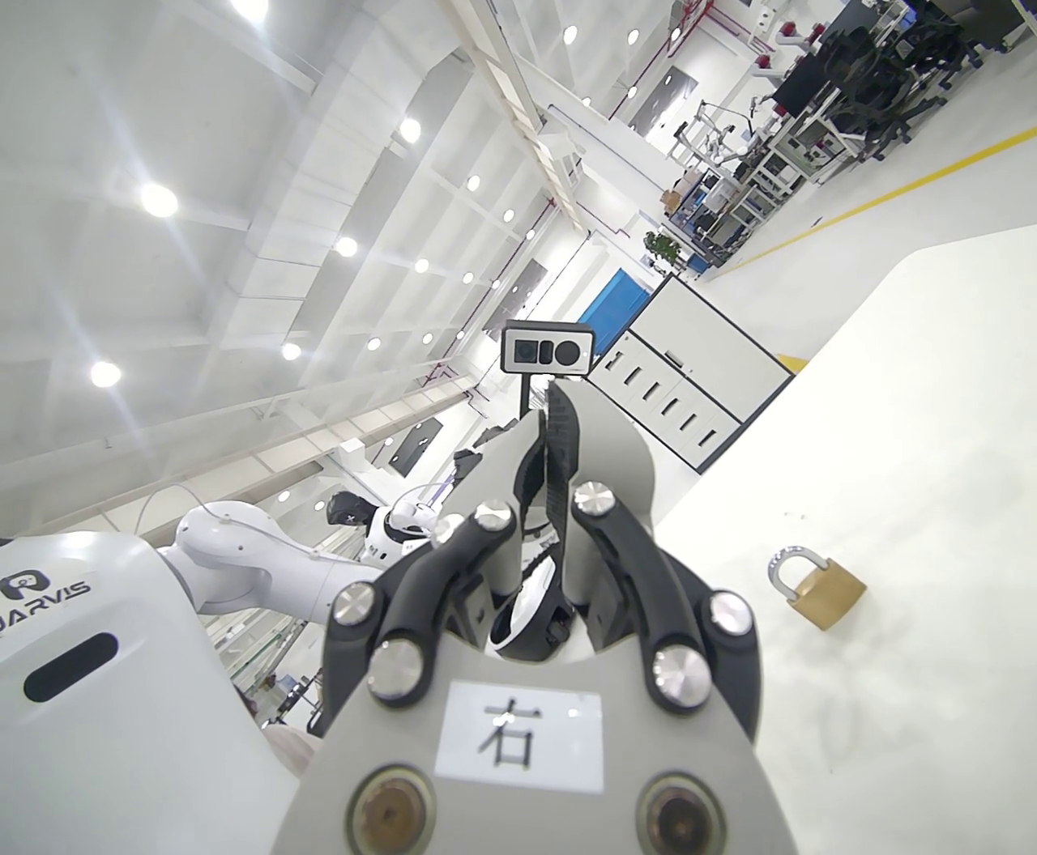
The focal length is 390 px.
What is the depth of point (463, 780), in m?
0.05
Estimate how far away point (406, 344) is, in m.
6.78
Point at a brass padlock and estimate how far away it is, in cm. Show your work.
Position in the image: (825, 596)
Edge pixels: (792, 608), (831, 558)
Apparent span = sqrt((831 - 792)^2 + (608 - 558)^2) = 63 px
True span: about 4.4 cm
Depth = focal length * true span / apparent span = 390 * 4.4 / 63 = 27.2 cm
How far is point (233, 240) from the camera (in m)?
3.55
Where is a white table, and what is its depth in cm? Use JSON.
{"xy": [893, 391], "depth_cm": 35.1}
